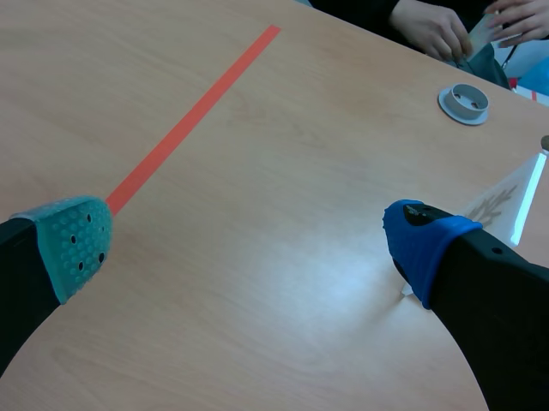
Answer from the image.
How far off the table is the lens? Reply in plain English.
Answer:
The lens's height over the table is 32.6 centimeters.
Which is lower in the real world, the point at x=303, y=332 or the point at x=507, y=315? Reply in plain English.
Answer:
Of the point at x=303, y=332 and the point at x=507, y=315, the point at x=303, y=332 is lower.
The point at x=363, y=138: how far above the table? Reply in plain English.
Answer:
Measured up from the table, the point at x=363, y=138 is at 0.0 centimeters.
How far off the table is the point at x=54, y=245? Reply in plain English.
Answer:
Relative to the table, the height of the point at x=54, y=245 is 23.6 centimeters.
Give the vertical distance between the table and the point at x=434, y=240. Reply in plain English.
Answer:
The point at x=434, y=240 is 24.9 centimeters above the table.
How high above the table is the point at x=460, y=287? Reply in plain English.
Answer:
Measured up from the table, the point at x=460, y=287 is at 25.0 centimeters.
